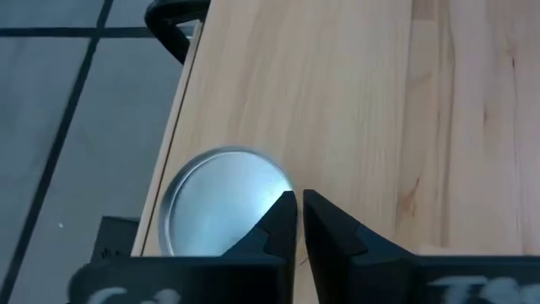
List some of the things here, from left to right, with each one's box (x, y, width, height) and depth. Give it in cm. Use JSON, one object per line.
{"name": "black plastic handle", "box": [145, 0, 65, 64], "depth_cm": 31.1}
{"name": "round silver metal lid", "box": [159, 147, 133, 109], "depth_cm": 13.1}

